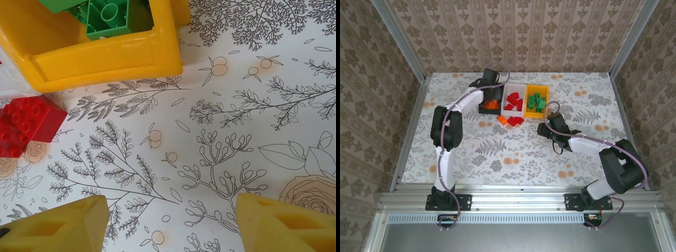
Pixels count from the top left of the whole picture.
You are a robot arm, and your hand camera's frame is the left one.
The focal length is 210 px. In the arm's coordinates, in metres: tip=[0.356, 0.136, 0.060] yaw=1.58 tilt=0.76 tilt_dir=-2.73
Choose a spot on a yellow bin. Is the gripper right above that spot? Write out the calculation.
Yellow bin: at (105, 59)
Spot straight below the gripper: (195, 195)
Gap right in the picture ≈ -0.045 m
Gap up in the picture ≈ 0.086 m
Picture right, in the arm's axes = (cos(yaw), sin(yaw)) = (cos(1.58), sin(1.58)) = (-0.009, 1.000)
Picture up, in the arm's axes = (-sin(yaw), cos(yaw)) = (-1.000, -0.009)
Move = gap right × picture right + gap up × picture up = -0.045 × (-0.009, 1.000) + 0.086 × (-1.000, -0.009) = (-0.086, -0.046) m
Target = tip + move = (0.356, 0.136) + (-0.086, -0.046) = (0.270, 0.090) m
Length of the move = √((-0.086)² + (-0.046)²) = 0.098 m
Lined up (within 0.02 m)? 0.098 ≥ 0.02, so no
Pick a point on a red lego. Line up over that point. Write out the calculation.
Red lego: at (26, 123)
Spot straight below the gripper: (195, 195)
Gap right in the picture ≈ -0.134 m
Gap up in the picture ≈ 0.057 m
Picture right, in the arm's axes = (cos(yaw), sin(yaw)) = (cos(1.58), sin(1.58)) = (-0.009, 1.000)
Picture up, in the arm's axes = (-sin(yaw), cos(yaw)) = (-1.000, -0.009)
Move = gap right × picture right + gap up × picture up = -0.134 × (-0.009, 1.000) + 0.057 × (-1.000, -0.009) = (-0.056, -0.135) m
Target = tip + move = (0.356, 0.136) + (-0.056, -0.135) = (0.300, 0.001) m
Length of the move = √((-0.056)² + (-0.135)²) = 0.146 m
Lined up before the move (within 0.02 m)? 0.146 ≥ 0.02, so no
